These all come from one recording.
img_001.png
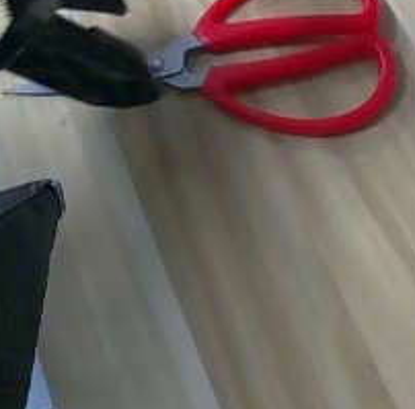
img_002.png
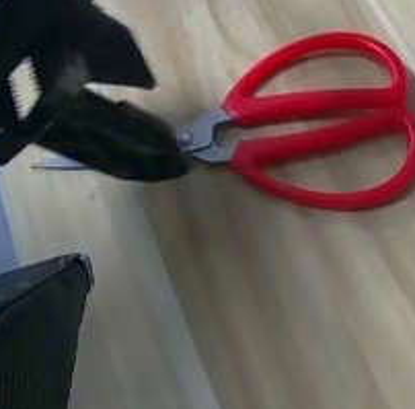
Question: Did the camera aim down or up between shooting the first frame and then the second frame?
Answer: Up.

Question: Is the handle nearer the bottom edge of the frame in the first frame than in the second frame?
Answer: No.

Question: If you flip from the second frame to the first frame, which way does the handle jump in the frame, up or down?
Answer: Up.

